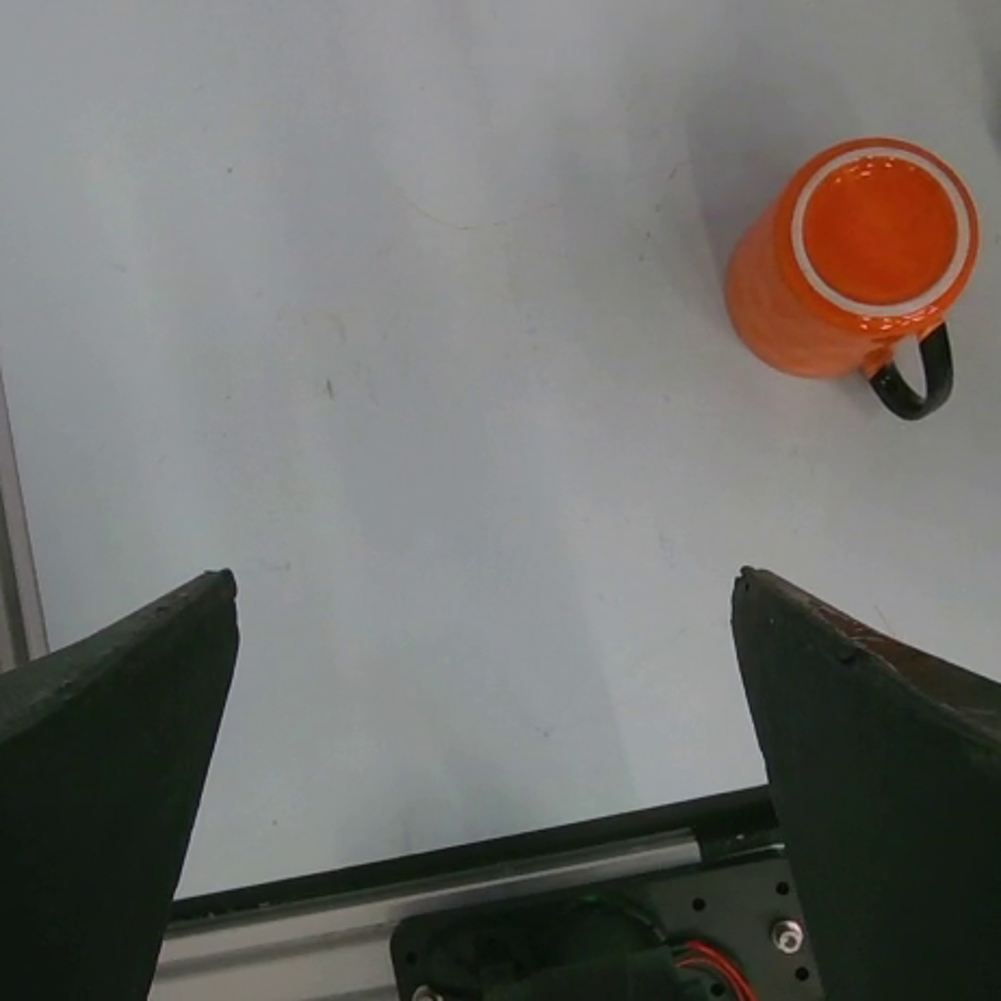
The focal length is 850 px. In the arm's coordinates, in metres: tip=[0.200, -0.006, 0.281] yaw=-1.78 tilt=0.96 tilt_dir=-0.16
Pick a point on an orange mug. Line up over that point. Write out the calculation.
Orange mug: at (859, 263)
Where the gripper would land: (534, 567)
Gap right in the image ≈ 0.135 m
Gap up in the image ≈ 0.123 m
Image right, in the arm's axes = (cos(yaw), sin(yaw)) = (cos(-1.78), sin(-1.78)) = (-0.208, -0.978)
Image up, in the arm's axes = (-sin(yaw), cos(yaw)) = (0.978, -0.208)
Move = gap right × image right + gap up × image up = 0.135 × (-0.208, -0.978) + 0.123 × (0.978, -0.208) = (0.092, -0.158) m
New position = tip + move = (0.200, -0.006) + (0.092, -0.158) = (0.292, -0.164) m
Length of the move = √(0.092² + (-0.158)²) = 0.183 m
Lined up before the move (within 0.02 m)? 0.183 ≥ 0.02, so no
